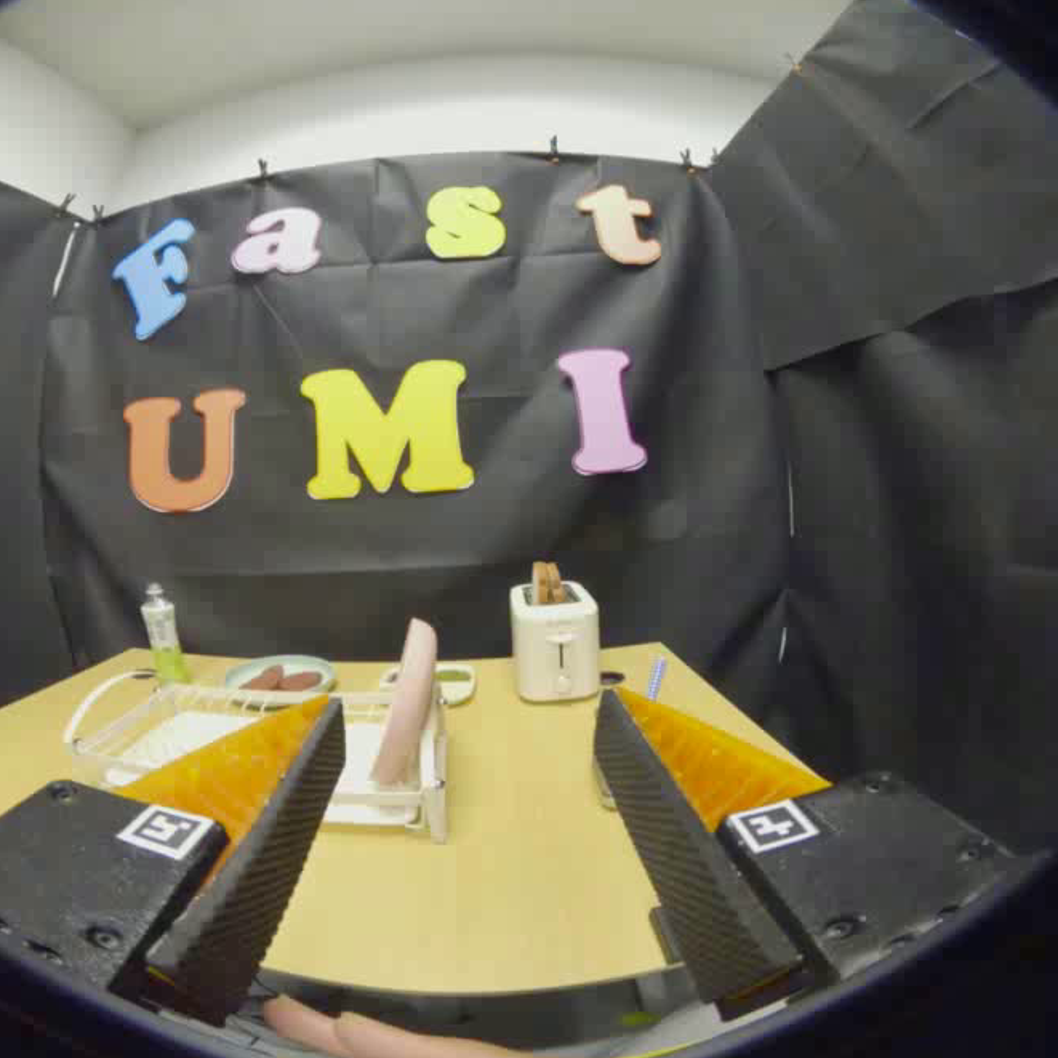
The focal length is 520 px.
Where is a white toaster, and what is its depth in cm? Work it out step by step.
Pixel: (554, 641)
Edge pixels: (512, 644), (598, 639)
Size in the image = sqrt((598 - 512)^2 + (644 - 639)^2) = 86 px
True size: about 12.1 cm
Distance = focal length * true size / size in the image = 520 * 12.1 / 86 = 73.2 cm
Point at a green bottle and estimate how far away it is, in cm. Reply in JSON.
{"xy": [165, 639], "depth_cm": 73.3}
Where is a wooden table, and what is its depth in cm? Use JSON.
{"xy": [488, 871], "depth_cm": 31.2}
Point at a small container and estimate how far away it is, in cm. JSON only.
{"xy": [652, 681], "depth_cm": 68.1}
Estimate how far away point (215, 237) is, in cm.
100.2
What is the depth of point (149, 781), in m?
0.079
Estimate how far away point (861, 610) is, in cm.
73.3
